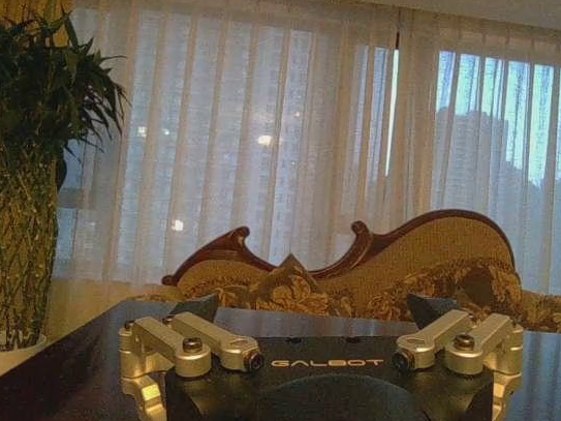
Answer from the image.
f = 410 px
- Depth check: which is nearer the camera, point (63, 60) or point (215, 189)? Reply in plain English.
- Point (63, 60) is in front.
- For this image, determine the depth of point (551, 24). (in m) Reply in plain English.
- Around 2.34 m.
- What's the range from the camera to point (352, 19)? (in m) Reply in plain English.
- I'd estimate 2.53 m.
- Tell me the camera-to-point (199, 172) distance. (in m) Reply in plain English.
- Approximately 2.47 m.
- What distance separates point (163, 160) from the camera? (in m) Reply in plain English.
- It's roughly 2.46 m from the lens.
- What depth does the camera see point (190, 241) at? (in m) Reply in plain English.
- Maybe 2.46 m.
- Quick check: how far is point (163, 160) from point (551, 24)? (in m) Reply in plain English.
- 2.45 m or so.
